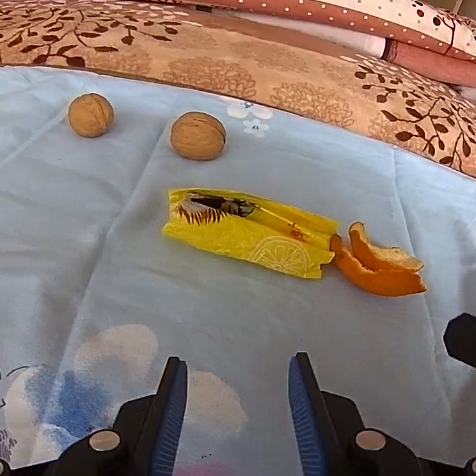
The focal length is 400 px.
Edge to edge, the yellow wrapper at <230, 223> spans 34mm.
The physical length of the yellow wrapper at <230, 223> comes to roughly 91mm.
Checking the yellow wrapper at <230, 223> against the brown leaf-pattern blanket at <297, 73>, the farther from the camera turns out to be the brown leaf-pattern blanket.
